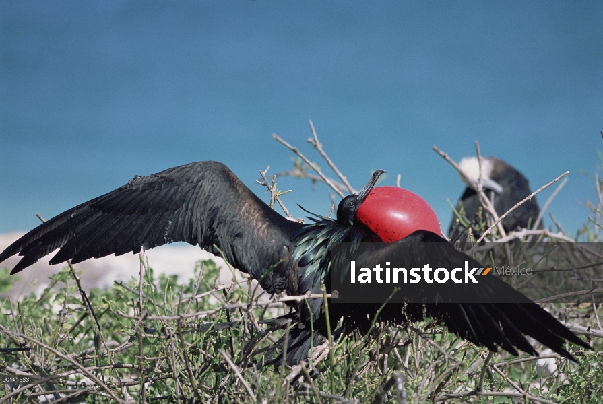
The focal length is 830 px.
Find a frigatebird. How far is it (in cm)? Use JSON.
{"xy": [498, 193], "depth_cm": 294.5}
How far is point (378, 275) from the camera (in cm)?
120.8
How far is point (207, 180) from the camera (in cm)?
139.4
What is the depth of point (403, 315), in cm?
120.7
